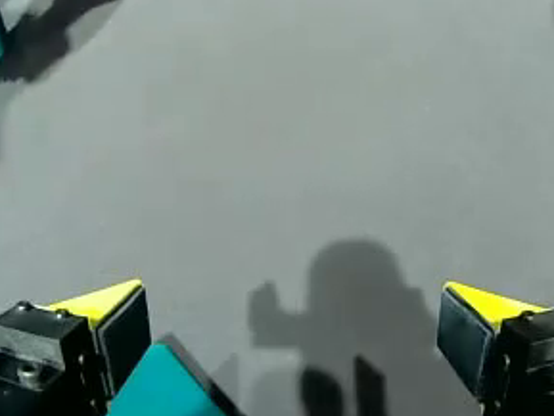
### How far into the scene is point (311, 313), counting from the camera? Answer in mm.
301

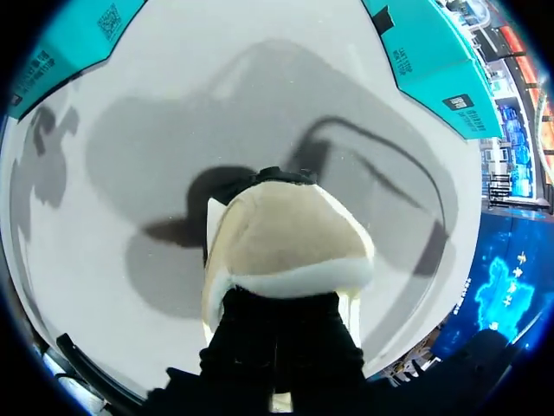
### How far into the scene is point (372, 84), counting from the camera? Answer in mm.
184

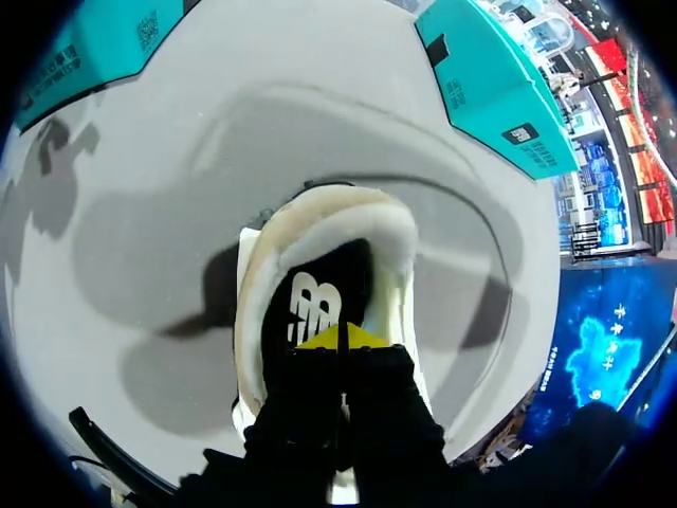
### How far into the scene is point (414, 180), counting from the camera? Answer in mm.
221

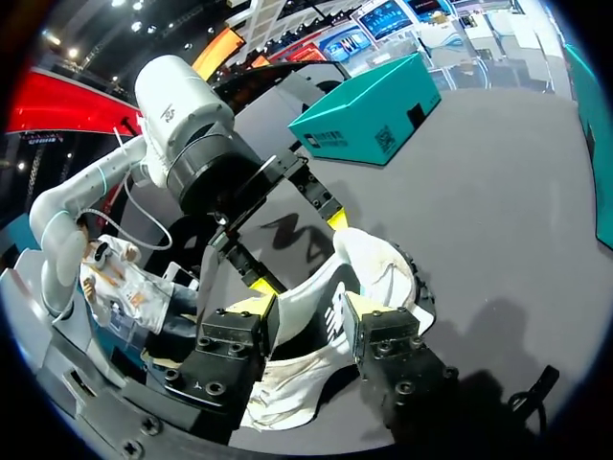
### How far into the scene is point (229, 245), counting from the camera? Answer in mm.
205

